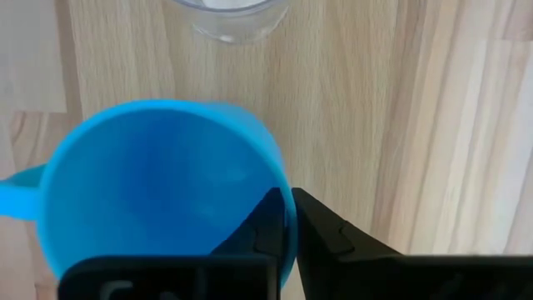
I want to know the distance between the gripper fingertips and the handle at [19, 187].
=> Estimated at 0.100 m.
